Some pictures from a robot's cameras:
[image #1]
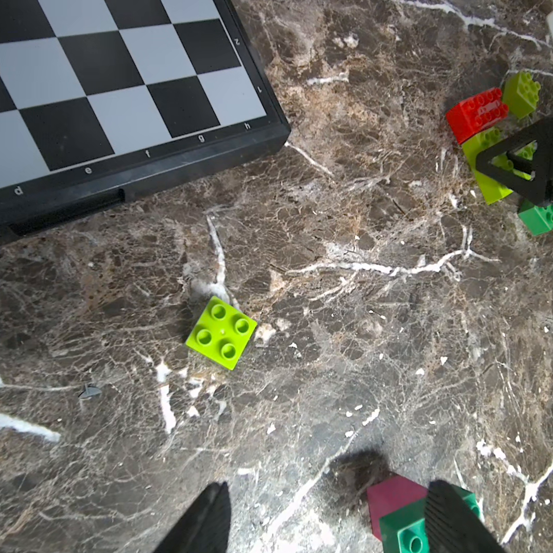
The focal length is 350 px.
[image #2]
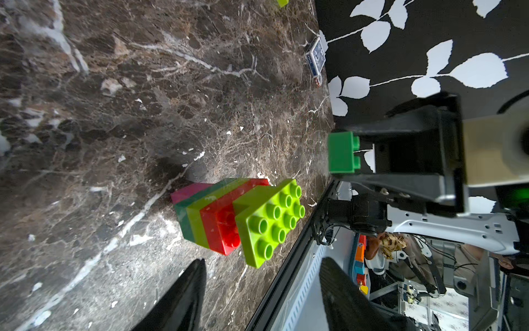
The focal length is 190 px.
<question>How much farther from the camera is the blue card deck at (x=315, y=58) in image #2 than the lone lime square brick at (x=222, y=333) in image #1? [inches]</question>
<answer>11.2 inches.</answer>
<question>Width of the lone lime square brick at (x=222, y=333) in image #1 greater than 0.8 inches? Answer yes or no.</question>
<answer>Yes.</answer>
